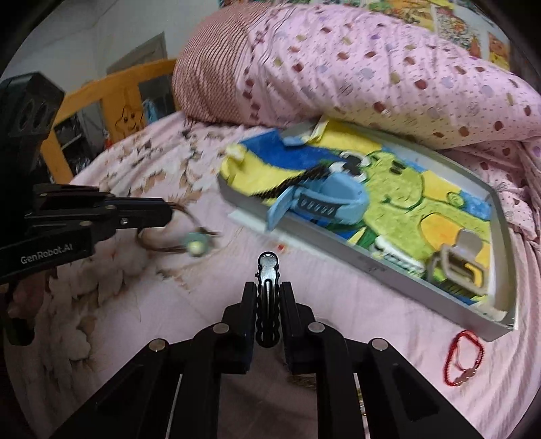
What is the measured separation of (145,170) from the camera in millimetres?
307

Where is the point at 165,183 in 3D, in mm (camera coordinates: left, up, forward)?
(150, 76, 274)

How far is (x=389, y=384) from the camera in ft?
0.147

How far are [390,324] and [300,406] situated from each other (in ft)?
0.287

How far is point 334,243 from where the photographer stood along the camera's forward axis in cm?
15.7

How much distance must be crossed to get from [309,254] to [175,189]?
19.8 cm

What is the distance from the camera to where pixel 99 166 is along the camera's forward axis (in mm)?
306

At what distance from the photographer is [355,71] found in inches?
8.24

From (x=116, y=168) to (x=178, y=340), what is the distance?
15.10 inches

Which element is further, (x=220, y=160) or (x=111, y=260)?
(x=220, y=160)

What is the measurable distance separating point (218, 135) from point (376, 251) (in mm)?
374

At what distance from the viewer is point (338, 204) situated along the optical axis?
161mm

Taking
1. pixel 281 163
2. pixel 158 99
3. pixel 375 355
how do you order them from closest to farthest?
pixel 375 355 → pixel 281 163 → pixel 158 99

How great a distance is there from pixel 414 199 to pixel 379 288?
0.477 ft

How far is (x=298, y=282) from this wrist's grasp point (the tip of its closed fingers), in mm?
40

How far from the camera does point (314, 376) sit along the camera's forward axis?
0.110m

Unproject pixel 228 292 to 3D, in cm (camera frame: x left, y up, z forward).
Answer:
(3.0, -4.5, 15.8)

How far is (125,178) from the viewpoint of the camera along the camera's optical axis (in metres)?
0.277

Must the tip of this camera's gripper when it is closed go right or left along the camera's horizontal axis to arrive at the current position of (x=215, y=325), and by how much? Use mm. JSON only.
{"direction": "left", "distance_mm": 22}

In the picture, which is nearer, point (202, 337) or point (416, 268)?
point (202, 337)

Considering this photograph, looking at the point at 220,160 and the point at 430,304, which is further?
the point at 220,160

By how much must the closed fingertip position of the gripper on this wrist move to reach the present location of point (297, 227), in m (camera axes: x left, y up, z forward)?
(-0.025, 0.043, 0.048)

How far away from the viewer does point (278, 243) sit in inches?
7.47

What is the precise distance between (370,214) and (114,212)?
0.229 m

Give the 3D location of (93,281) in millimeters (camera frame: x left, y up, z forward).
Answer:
(189, -50, 164)

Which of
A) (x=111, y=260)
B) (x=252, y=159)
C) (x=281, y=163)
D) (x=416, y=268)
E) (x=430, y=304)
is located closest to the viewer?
(x=430, y=304)

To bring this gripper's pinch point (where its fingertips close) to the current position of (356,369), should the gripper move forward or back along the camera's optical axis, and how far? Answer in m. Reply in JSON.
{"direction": "back", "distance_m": 0.066}
